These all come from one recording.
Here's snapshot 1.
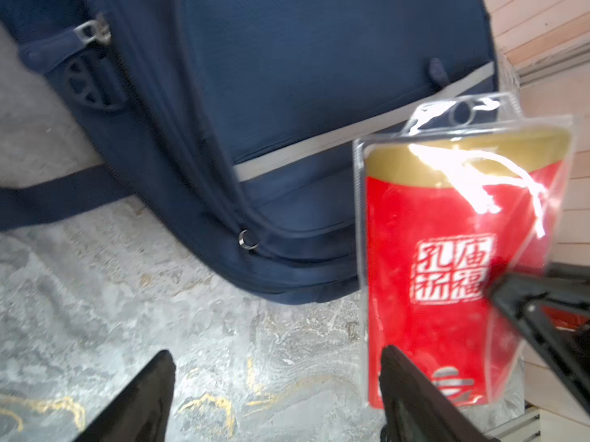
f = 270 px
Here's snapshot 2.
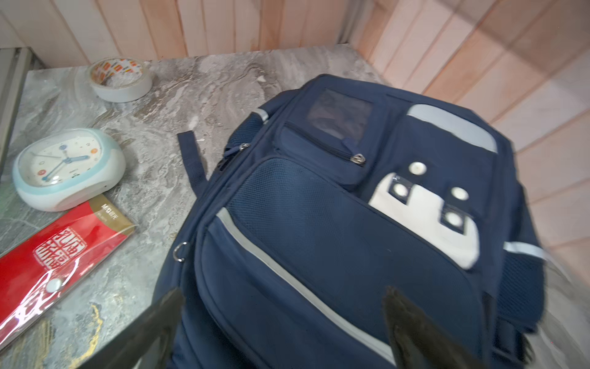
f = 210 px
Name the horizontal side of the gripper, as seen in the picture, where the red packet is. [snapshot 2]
left
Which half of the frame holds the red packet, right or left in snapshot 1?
right
